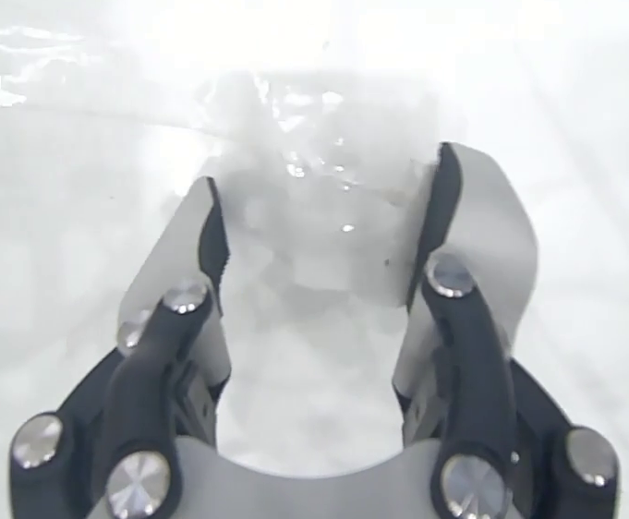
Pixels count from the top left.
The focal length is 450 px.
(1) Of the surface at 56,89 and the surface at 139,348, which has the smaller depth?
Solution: the surface at 139,348
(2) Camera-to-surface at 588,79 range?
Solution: roughly 11.2 cm
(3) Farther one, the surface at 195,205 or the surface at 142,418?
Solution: the surface at 195,205
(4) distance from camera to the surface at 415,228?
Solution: roughly 12.9 cm
